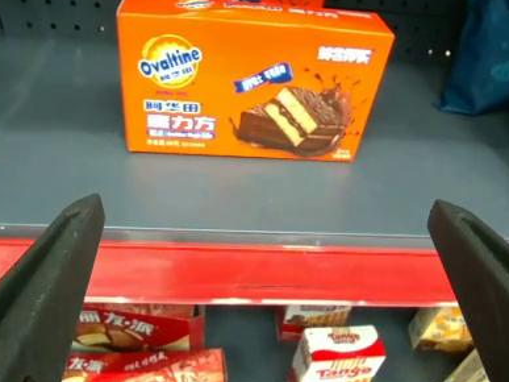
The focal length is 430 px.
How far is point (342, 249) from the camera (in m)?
0.277
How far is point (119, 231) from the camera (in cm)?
26.9
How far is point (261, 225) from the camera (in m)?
0.278
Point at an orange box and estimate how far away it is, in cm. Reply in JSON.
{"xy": [250, 77], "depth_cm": 28.9}
